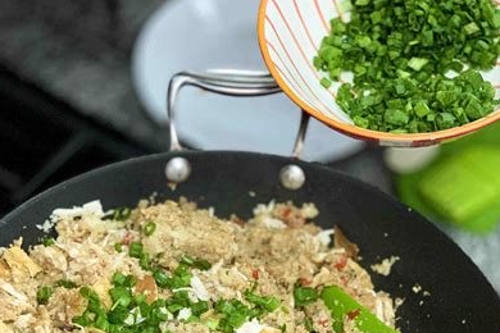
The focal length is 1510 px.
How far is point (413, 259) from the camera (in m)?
0.90
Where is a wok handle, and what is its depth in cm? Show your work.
Location: (231, 89)
Edges: (167, 94), (304, 141)
Span in the image = sqrt((304 - 167)^2 + (141 - 94)^2) = 145 px
Real span ≈ 8.4 cm
Depth = focal length * real span / span in the image = 1510 * 8.4 / 145 = 87.5 cm
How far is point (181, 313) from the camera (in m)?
0.86
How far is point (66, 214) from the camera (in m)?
0.89
